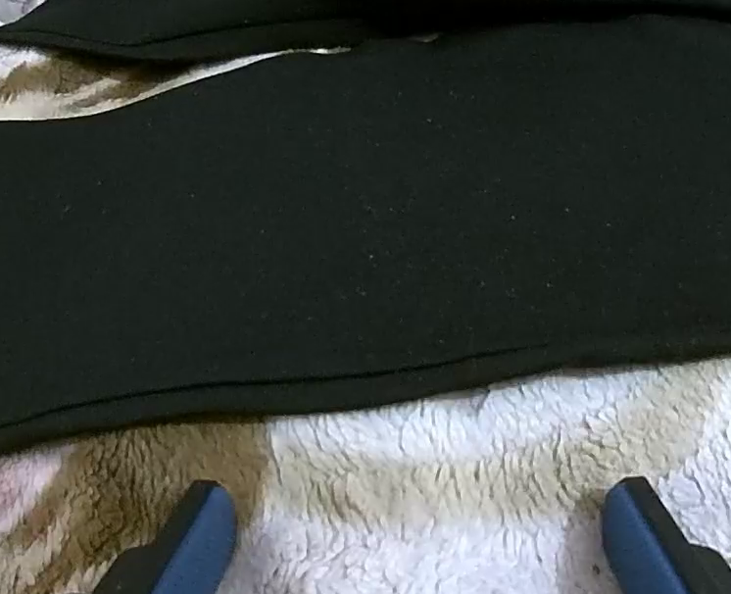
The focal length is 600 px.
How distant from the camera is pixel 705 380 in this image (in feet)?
0.404

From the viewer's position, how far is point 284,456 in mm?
122

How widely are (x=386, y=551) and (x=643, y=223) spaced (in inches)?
4.40

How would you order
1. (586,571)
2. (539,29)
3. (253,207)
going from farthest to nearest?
(539,29)
(253,207)
(586,571)

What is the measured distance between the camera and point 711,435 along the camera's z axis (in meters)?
0.113

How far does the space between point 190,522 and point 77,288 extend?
0.089m

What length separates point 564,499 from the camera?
0.358 ft

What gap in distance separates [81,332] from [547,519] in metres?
0.121

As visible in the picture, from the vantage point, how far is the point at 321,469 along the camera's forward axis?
0.390ft

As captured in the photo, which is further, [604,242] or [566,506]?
[604,242]

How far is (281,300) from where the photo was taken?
0.477 ft

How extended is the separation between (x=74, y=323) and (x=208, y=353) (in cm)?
4.3

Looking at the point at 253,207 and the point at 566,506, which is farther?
the point at 253,207

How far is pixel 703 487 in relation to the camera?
0.105m

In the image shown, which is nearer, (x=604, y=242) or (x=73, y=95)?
(x=604, y=242)

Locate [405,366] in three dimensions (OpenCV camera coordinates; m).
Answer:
(0.008, 0.015, 0.129)

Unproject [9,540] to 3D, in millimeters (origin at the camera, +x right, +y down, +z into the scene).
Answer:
(-85, 55, 115)

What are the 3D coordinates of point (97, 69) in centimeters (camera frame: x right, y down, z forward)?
(-13.5, -11.4, 26.6)

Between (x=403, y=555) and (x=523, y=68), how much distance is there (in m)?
0.191

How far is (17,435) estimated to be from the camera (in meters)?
0.130

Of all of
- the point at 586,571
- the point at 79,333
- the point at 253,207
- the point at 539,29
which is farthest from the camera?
the point at 539,29

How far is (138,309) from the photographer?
148mm

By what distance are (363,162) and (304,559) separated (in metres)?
0.120
